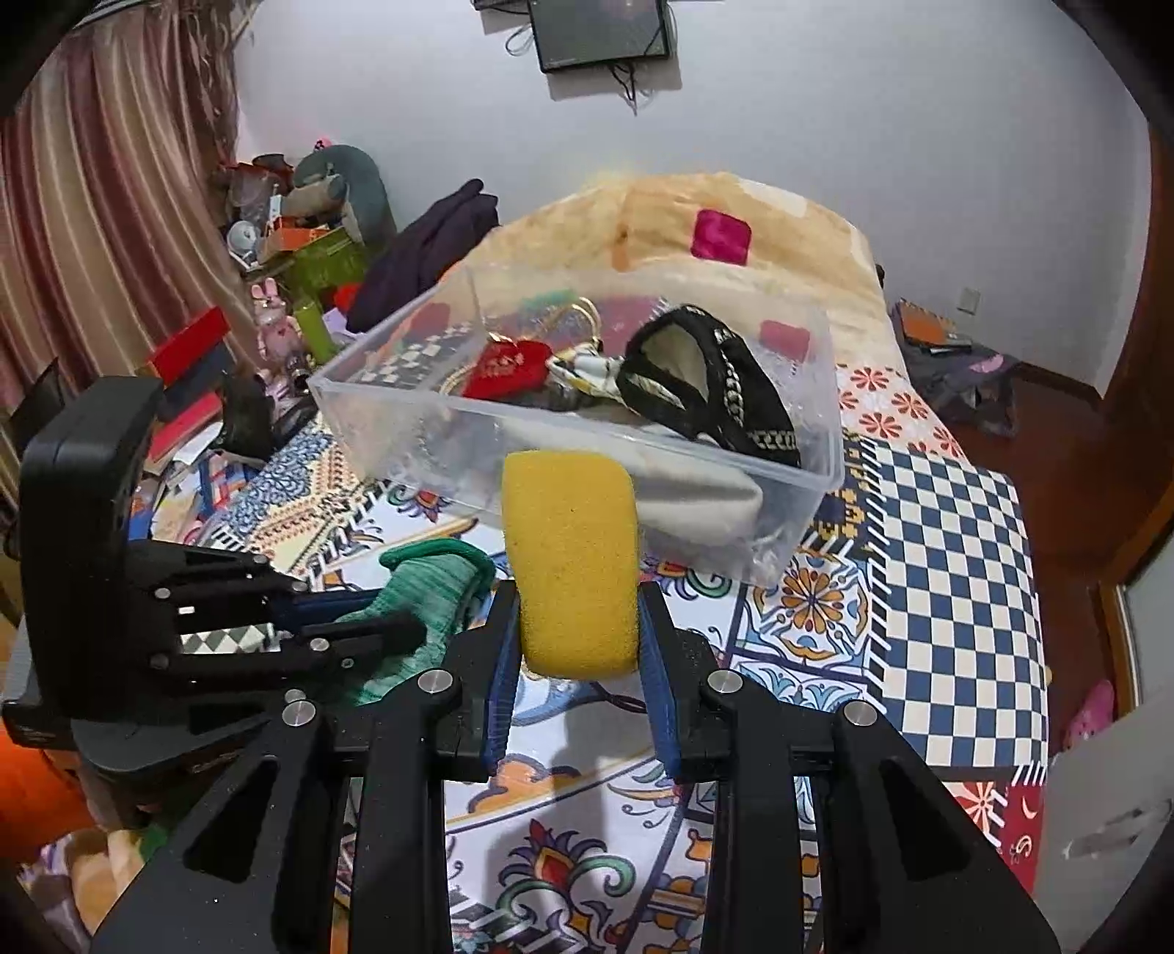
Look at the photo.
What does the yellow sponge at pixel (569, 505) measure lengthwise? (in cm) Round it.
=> 6
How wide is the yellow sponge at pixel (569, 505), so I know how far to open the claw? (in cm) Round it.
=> 3
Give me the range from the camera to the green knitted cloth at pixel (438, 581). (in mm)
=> 182
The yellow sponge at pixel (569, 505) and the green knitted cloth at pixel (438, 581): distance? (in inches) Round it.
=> 3
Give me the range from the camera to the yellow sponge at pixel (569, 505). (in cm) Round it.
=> 12
